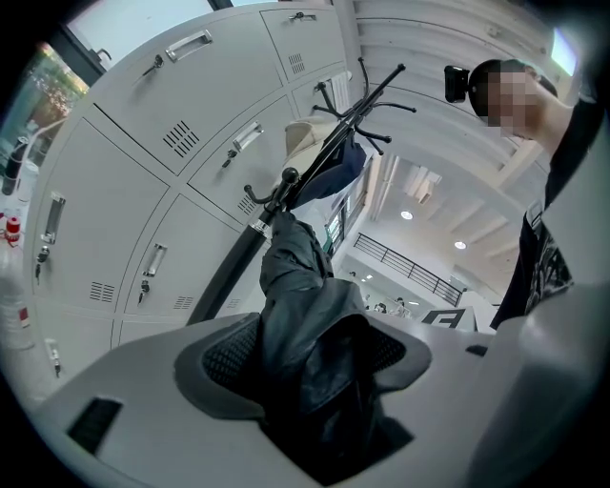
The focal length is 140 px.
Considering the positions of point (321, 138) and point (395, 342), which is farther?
point (321, 138)

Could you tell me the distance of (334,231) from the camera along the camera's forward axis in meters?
4.138

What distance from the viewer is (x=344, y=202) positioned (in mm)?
3525

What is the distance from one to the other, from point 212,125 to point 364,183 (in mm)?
5313

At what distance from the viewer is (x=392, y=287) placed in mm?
5490

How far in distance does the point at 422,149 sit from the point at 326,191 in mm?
1731

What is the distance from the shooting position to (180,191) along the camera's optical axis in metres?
0.274

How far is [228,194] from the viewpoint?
0.395 meters

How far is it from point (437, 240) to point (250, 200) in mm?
6968

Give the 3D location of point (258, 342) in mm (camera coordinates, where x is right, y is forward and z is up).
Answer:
(-37, 97, -78)

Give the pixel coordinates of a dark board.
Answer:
(448, 319)

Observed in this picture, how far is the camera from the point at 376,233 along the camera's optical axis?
19.925ft

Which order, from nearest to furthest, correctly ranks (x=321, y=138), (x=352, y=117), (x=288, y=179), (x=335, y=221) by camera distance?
(x=288, y=179)
(x=321, y=138)
(x=352, y=117)
(x=335, y=221)

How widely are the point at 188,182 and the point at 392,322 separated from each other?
1.469 feet

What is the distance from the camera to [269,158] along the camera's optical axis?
0.445 metres

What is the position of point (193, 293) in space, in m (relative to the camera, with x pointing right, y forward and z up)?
(-0.414, 0.434, -0.184)

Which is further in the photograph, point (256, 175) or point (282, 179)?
point (256, 175)

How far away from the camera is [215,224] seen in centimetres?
40.6
